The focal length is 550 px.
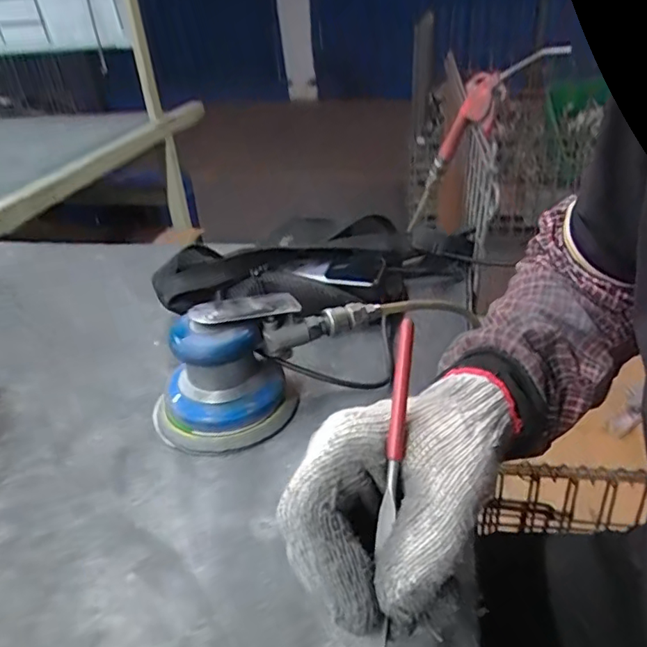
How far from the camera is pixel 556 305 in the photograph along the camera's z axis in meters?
0.38

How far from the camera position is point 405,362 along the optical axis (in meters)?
0.26

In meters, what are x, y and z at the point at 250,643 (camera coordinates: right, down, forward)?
(-0.040, 0.176, 0.305)

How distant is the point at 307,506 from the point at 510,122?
24.74 inches

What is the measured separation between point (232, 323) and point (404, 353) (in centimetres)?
19.5

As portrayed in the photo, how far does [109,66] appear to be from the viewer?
1622mm

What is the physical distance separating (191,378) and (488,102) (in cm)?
52.0

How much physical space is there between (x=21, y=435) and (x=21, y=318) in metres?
0.22

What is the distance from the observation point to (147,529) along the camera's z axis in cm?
37.3

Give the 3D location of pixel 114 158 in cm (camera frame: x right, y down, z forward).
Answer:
(-54.8, -43.1, 145.0)

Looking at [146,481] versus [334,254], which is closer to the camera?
[146,481]

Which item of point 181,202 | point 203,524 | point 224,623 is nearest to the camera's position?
point 224,623

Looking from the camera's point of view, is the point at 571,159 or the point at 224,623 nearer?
the point at 224,623

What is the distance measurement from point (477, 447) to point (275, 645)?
0.16 metres

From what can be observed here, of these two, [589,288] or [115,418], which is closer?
[589,288]

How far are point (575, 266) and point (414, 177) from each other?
217.8cm

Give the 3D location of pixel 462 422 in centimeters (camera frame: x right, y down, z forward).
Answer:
(6.9, 4.9, 27.4)

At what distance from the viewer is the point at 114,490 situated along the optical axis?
1.319 feet

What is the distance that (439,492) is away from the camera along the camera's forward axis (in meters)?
0.24

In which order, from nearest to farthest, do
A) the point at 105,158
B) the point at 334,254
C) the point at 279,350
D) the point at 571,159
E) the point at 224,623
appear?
the point at 224,623, the point at 279,350, the point at 334,254, the point at 571,159, the point at 105,158

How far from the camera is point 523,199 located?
746 mm

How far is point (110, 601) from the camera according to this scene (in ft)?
1.08

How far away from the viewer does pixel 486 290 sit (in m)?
0.74
